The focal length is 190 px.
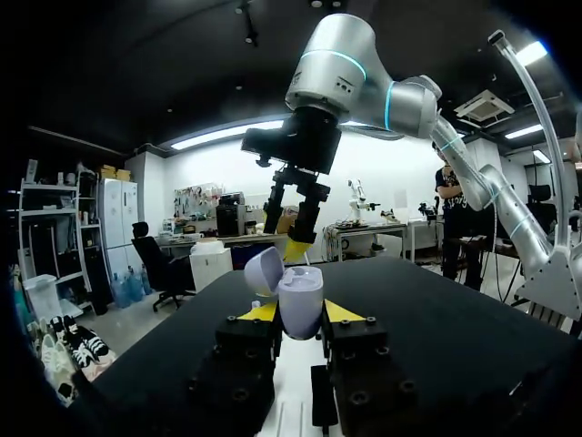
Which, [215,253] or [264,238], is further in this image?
[264,238]

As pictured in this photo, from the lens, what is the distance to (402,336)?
23.6 centimetres

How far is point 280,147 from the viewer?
0.648 feet

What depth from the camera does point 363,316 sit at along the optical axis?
0.320 m

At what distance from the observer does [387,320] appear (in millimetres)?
290

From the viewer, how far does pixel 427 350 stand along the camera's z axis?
18.6cm

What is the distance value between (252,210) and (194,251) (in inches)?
49.67

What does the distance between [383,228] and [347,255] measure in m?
0.868

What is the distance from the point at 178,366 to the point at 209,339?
0.289 ft

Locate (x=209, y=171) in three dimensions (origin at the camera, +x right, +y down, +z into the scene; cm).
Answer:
(-176.5, -107.4, 315.7)

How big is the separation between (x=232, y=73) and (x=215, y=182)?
197.4 centimetres

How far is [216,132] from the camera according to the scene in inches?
104.04

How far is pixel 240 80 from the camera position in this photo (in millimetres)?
2330

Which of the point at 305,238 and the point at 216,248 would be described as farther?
the point at 216,248

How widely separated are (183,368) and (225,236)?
8.911 ft

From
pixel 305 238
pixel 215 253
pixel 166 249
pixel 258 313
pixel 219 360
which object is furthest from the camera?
pixel 166 249

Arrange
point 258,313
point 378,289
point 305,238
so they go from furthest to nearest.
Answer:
1. point 378,289
2. point 305,238
3. point 258,313

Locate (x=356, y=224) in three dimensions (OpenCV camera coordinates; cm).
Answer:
(69.3, -6.5, 251.3)

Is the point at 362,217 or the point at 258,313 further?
the point at 362,217

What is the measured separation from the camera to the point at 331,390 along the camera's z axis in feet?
0.435

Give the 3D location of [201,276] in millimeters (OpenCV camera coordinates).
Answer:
(-1240, 566, 2030)

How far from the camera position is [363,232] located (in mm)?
2259

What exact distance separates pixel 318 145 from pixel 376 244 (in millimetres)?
3107
